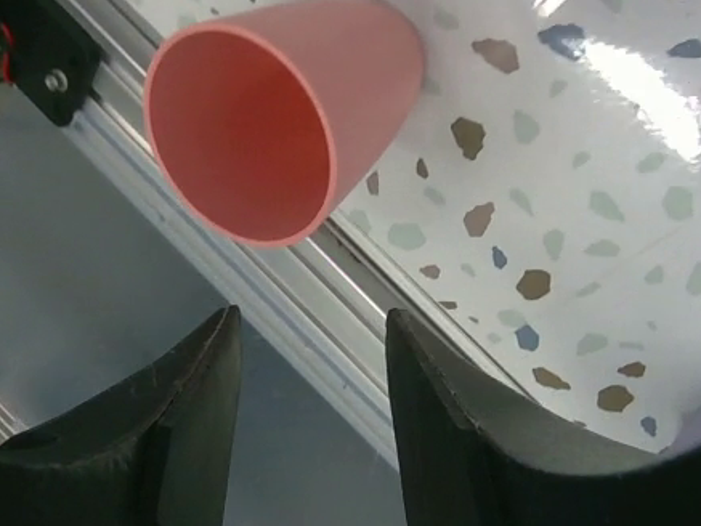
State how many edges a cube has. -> A cube has twelve edges.
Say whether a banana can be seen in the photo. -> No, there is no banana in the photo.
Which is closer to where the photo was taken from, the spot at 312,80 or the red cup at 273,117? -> The spot at 312,80.
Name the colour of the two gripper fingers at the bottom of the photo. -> The gripper fingers are black.
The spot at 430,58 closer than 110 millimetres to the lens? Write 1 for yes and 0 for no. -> 0
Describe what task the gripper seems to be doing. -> The gripper seems to be reaching for a pink cup to pick it up.
